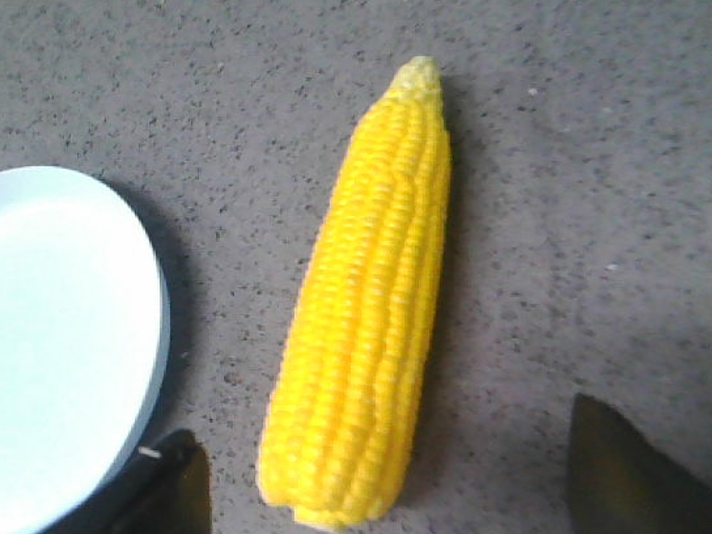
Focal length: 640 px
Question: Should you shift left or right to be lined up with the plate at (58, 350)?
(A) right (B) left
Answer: (B)

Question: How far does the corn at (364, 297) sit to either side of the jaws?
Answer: 0.9 cm to the left

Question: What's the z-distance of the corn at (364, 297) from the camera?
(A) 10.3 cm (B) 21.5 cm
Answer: (B)

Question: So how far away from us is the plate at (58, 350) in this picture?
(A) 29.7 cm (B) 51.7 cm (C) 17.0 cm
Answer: (A)

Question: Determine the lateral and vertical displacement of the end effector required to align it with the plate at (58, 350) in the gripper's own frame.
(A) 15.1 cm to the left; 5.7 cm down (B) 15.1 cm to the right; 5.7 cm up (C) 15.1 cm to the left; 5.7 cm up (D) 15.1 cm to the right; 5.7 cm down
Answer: (A)

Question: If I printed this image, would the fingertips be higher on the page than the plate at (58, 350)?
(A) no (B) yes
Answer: (A)

